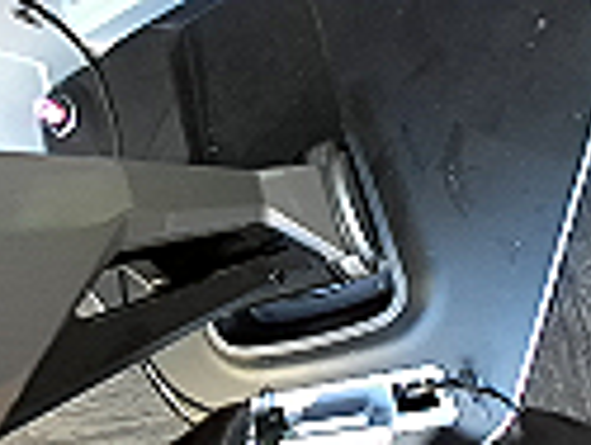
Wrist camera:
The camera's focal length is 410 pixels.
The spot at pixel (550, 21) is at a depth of 0.349m.
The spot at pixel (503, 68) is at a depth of 0.363m.
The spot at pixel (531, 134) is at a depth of 0.352m.
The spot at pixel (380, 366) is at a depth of 0.396m.
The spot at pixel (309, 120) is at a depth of 0.462m.
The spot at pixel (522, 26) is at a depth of 0.358m.
